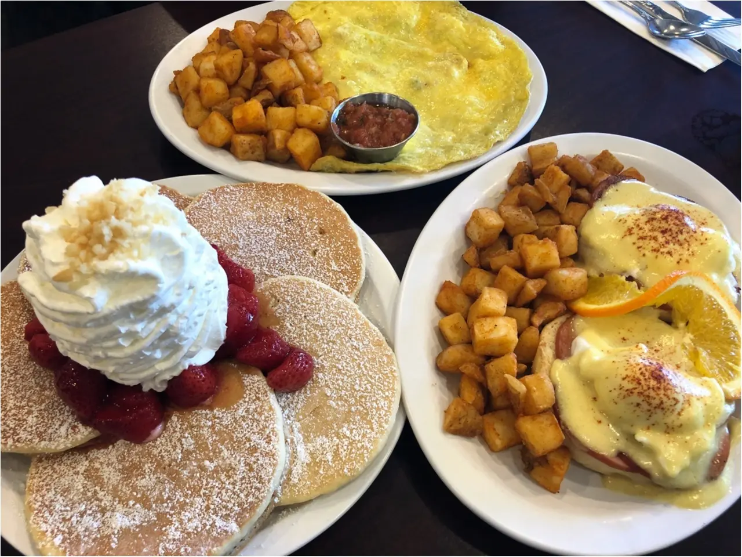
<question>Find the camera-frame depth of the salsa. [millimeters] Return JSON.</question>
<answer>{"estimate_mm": 516}</answer>
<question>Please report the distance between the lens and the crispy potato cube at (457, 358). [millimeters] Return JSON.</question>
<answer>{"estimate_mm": 412}</answer>
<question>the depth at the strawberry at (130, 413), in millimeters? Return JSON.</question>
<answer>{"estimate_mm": 361}</answer>
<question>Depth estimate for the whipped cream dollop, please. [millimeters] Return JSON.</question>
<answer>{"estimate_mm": 318}</answer>
